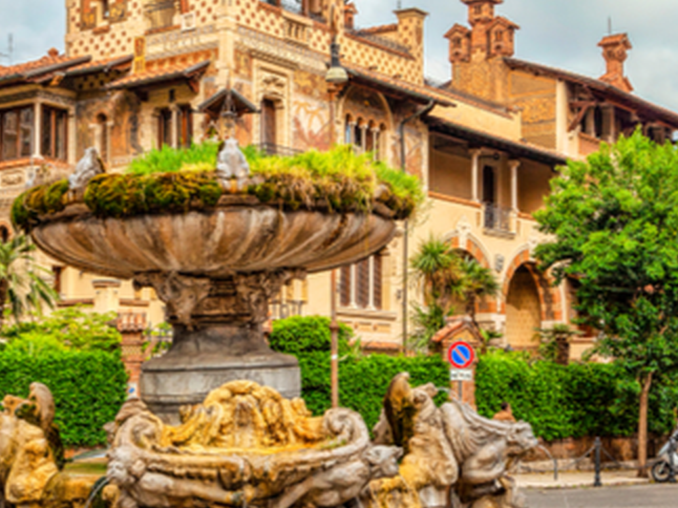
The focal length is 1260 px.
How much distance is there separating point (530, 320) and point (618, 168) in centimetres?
1490

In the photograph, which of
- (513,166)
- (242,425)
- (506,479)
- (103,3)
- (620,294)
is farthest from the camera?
(513,166)

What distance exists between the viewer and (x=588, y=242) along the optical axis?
31.2m

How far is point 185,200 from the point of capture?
866 centimetres

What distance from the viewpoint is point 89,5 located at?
38446 millimetres

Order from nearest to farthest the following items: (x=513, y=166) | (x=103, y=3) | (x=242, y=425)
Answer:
(x=242, y=425) → (x=103, y=3) → (x=513, y=166)

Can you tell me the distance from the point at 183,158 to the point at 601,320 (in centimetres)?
2435

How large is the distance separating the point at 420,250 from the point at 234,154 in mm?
30234

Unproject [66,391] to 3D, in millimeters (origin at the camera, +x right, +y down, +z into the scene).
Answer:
(-5945, 2992, 27070)

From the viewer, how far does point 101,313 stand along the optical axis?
32315 mm

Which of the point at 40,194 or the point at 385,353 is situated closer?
the point at 40,194

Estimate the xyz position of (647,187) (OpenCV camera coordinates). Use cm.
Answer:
(751, -161, 3160)

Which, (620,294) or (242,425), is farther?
(620,294)

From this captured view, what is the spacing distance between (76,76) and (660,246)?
17279 mm

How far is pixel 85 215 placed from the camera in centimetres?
900

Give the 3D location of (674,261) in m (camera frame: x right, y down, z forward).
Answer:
(7.78, 0.18, 30.07)

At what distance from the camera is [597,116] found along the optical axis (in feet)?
172

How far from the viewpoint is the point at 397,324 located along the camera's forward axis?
1528 inches

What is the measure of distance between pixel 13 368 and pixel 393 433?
61.5 feet

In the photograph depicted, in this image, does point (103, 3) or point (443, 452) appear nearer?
point (443, 452)

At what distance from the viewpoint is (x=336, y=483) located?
753 centimetres

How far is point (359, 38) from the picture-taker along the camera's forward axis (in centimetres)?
3999

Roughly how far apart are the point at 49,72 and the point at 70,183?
28086mm
